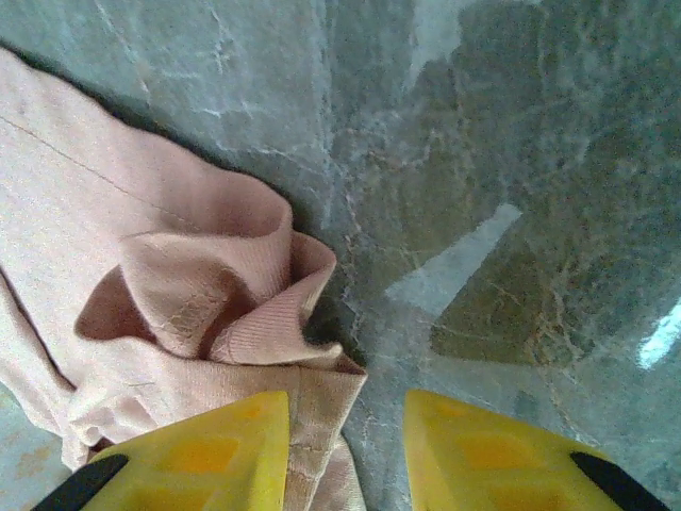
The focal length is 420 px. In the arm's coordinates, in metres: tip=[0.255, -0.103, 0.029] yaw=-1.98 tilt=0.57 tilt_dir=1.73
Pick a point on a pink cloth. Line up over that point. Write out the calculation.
Pink cloth: at (162, 284)
Going straight down, the gripper lands at: (374, 359)
Offset right in the image: about -0.046 m
Offset up in the image: about 0.019 m
Image right, in the arm's axes = (cos(yaw), sin(yaw)) = (cos(-1.98), sin(-1.98)) = (-0.398, -0.917)
Image up, in the arm's axes = (-sin(yaw), cos(yaw)) = (0.917, -0.398)
Move = offset right * image right + offset up * image up = -0.046 * (-0.398, -0.917) + 0.019 * (0.917, -0.398) = (0.036, 0.035) m
Target = tip + move = (0.255, -0.103) + (0.036, 0.035) = (0.291, -0.068) m
Length of the move = sqrt(0.036^2 + 0.035^2) = 0.050 m
Lined up already (within 0.02 m)? 0.050 >= 0.02, so no
